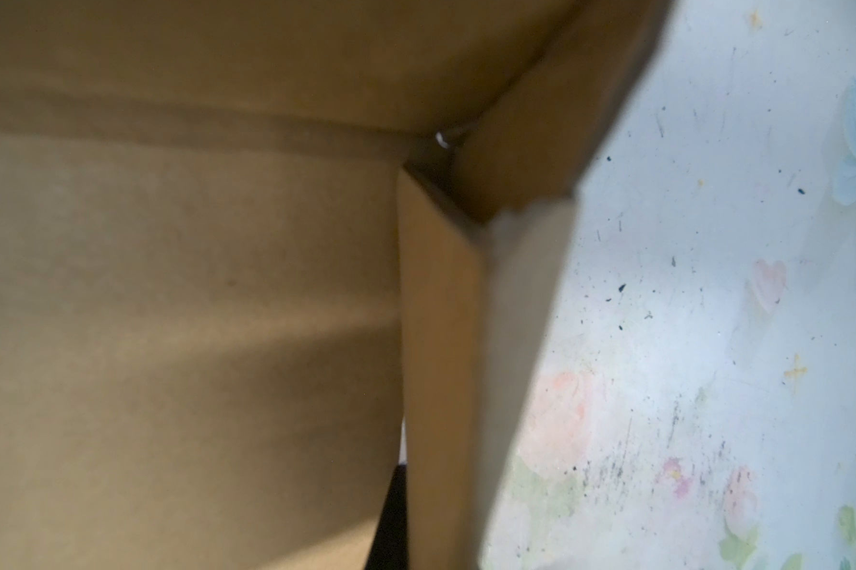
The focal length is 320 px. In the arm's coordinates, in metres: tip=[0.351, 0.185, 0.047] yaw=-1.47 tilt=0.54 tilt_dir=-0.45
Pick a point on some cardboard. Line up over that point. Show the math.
Cardboard: pixel (179, 142)
Spot straight below the gripper: (392, 435)
Gap right in the picture ≈ -0.060 m
Gap up in the picture ≈ 0.083 m
Picture right, in the arm's axes = (cos(yaw), sin(yaw)) = (cos(-1.47), sin(-1.47)) = (0.101, -0.995)
Picture up, in the arm's axes = (-sin(yaw), cos(yaw)) = (0.995, 0.101)
Move = gap right × picture right + gap up × picture up = -0.060 × (0.101, -0.995) + 0.083 × (0.995, 0.101) = (0.077, 0.068) m
New position = tip + move = (0.351, 0.185) + (0.077, 0.068) = (0.428, 0.253) m
Length of the move = √(0.077² + 0.068²) = 0.103 m
Lined up before the move (within 0.02 m)? 0.103 ≥ 0.02, so no
